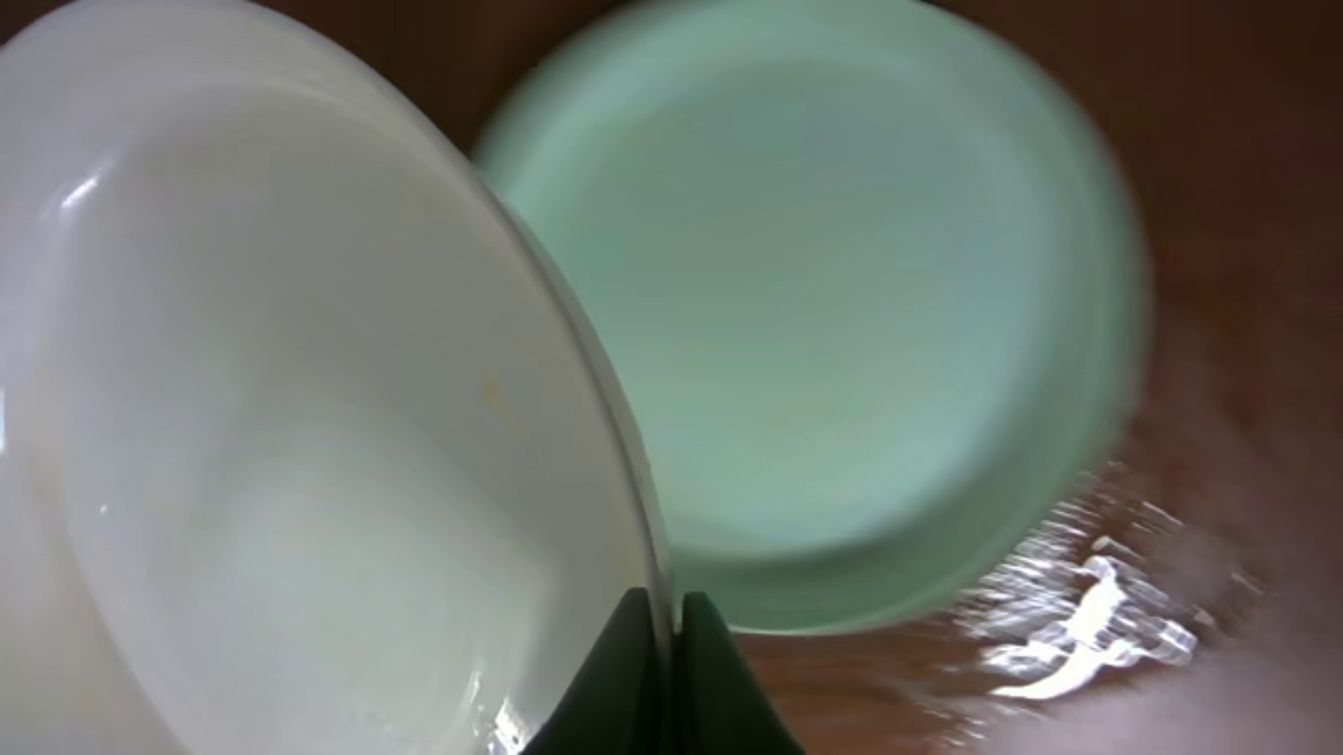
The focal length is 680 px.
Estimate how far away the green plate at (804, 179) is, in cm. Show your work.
True span ~ 15.9 cm
Opposite edges: (621, 385), (1107, 157)
Span in the image = sqrt((1107 - 621)**2 + (385 - 157)**2) = 537 px
Depth = focal length * true span / span in the image = 680 * 15.9 / 537 = 20.1 cm
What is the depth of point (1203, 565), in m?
0.214
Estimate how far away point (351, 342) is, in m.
0.105
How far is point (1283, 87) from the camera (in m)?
0.183
